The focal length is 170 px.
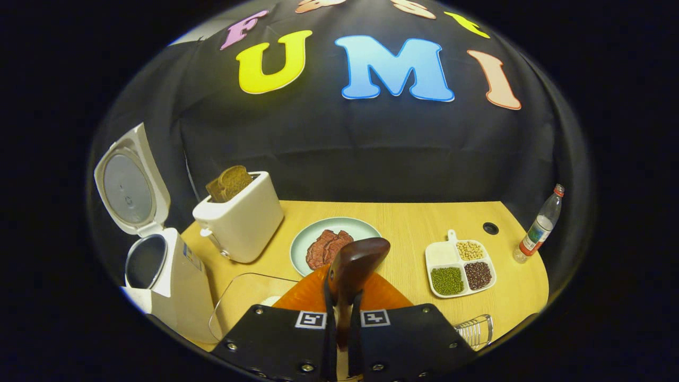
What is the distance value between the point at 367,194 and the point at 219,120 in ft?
2.166

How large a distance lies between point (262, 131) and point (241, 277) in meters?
0.495

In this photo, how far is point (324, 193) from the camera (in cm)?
56.7

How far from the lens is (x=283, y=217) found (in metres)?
0.466

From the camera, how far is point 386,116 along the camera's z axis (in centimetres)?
41.1

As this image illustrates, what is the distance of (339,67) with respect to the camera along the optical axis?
35.8 centimetres

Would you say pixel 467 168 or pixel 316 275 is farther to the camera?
pixel 467 168

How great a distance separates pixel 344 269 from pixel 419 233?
345 mm

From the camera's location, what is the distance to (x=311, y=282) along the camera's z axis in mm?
107

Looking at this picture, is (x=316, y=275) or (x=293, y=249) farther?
(x=293, y=249)

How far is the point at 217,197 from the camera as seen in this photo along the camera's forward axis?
281 millimetres

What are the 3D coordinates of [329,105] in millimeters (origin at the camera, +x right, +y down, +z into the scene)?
(-29, -285, 425)

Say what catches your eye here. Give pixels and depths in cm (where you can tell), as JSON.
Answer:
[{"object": "white rice cooker", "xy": [170, 275]}, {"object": "dark wooden spoon", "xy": [353, 265], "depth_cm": 8.0}]

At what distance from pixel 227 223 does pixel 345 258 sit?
292mm

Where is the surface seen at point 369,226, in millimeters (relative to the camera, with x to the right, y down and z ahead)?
(67, 84, 377)

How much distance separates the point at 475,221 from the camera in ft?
1.157

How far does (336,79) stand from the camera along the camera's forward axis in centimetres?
38.2

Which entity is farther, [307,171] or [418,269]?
[307,171]
